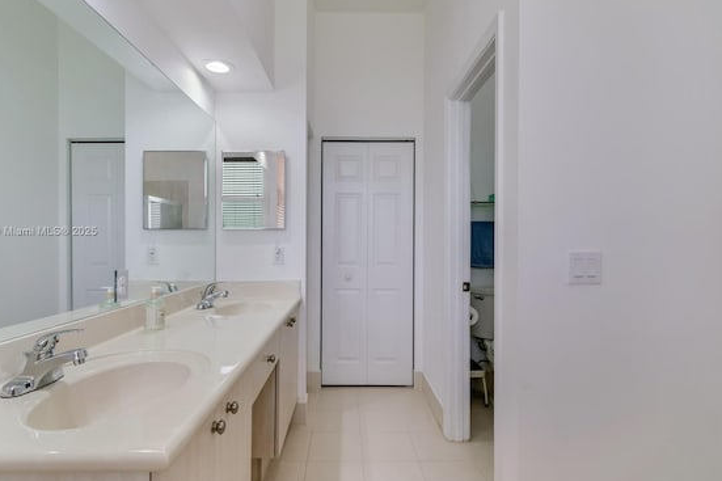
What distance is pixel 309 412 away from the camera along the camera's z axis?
2326 mm

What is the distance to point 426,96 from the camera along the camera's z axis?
8.52ft

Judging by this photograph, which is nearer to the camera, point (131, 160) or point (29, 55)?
point (29, 55)

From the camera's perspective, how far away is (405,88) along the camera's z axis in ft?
8.84

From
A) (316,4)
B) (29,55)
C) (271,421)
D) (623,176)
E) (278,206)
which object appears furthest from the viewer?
(316,4)

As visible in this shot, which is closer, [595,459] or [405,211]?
[595,459]

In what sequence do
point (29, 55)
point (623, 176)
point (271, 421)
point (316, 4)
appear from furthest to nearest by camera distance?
1. point (316, 4)
2. point (271, 421)
3. point (623, 176)
4. point (29, 55)

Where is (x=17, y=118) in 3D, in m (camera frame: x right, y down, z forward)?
(-0.99, -0.35, 0.89)

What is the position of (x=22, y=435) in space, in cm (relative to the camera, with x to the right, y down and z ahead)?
(-65, 37, 61)

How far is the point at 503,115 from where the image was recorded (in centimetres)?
124

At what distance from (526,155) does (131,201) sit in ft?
5.08

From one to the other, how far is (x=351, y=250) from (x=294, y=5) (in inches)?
71.3

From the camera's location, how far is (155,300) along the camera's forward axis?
54.3 inches

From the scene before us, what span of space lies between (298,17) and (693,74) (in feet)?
6.81

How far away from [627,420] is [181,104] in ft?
7.92

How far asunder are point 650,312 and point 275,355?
151cm

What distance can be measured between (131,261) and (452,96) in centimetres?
188

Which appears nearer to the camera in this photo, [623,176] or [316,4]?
[623,176]

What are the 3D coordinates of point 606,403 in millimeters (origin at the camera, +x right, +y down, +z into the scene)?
(856, 568, 1199)

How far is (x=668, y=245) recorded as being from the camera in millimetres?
1198

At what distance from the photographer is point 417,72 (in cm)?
270

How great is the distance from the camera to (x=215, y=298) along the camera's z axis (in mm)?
1910

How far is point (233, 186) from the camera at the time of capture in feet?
6.78
